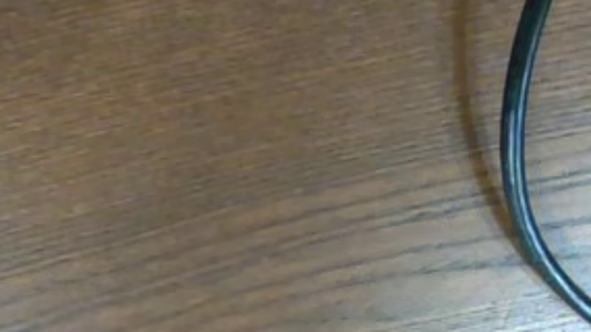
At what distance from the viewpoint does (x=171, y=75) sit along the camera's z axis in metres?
0.168

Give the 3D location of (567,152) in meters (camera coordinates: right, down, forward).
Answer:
(0.074, -0.003, 0.190)

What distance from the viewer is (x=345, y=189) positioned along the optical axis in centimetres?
18.2

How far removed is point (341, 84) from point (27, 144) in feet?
0.266

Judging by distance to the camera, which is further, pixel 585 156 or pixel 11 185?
pixel 585 156

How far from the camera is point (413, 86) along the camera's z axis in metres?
0.179

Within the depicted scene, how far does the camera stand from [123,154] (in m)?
0.170

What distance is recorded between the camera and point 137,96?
16.8 cm

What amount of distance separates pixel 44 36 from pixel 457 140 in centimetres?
10.9

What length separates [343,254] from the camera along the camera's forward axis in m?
0.185

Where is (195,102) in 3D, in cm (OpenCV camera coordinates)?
(-2.5, -1.6, 17.1)

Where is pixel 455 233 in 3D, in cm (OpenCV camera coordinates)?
(4.4, 1.9, 18.9)

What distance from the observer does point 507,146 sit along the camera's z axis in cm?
18.1

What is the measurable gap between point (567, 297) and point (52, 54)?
15.4 centimetres

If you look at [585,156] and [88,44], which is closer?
[88,44]

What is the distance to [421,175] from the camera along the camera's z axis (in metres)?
0.184

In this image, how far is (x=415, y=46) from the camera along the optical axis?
0.582 feet

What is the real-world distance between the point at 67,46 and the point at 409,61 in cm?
8.6

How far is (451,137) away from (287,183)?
0.149 feet
